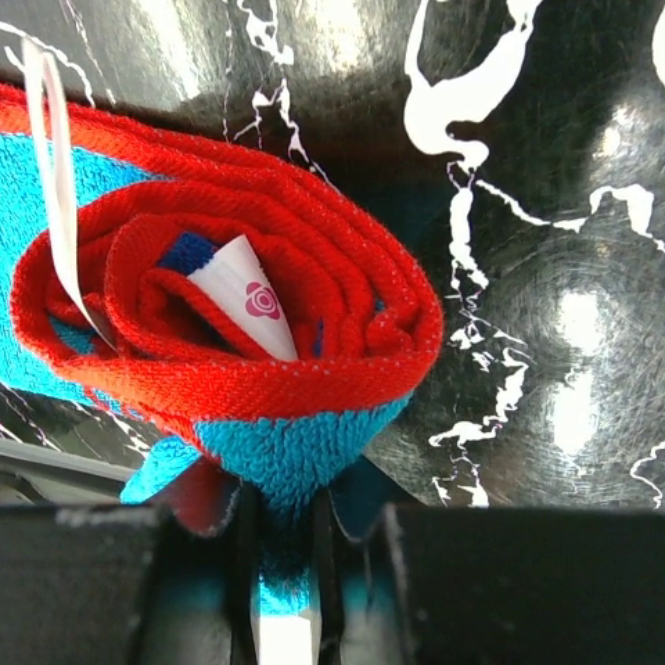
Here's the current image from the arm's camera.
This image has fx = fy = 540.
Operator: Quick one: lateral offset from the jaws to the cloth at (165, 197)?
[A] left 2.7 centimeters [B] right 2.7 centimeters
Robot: A
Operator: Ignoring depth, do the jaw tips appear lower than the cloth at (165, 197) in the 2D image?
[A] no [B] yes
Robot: B
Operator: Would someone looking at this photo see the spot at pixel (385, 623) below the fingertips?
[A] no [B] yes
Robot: B
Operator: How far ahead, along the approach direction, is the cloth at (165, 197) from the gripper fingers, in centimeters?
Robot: 2.2 centimeters.
